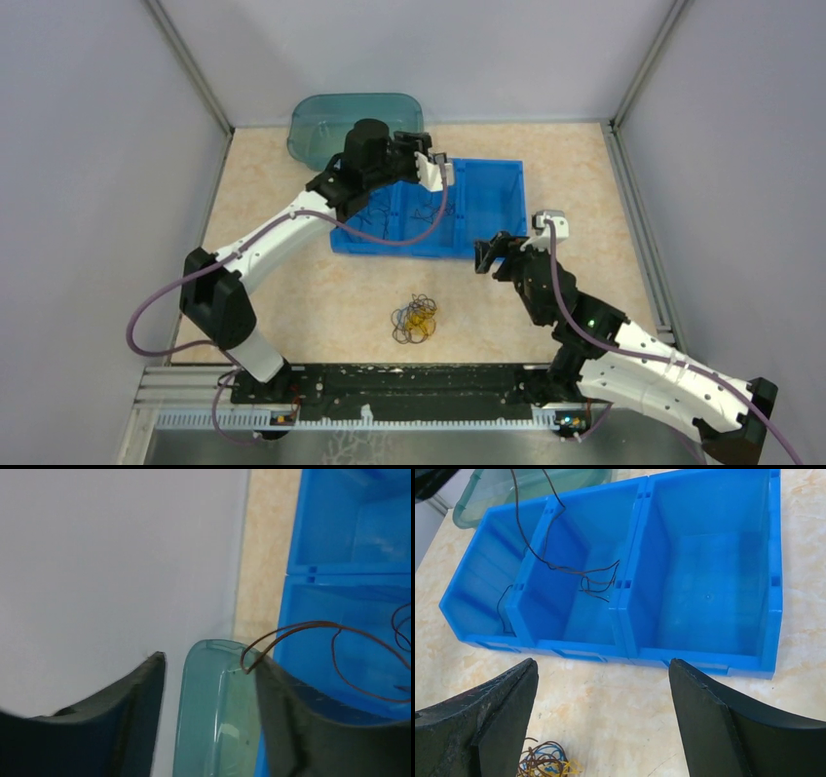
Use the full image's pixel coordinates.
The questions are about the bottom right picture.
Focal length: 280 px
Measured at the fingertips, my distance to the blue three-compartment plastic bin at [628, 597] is 156 mm.
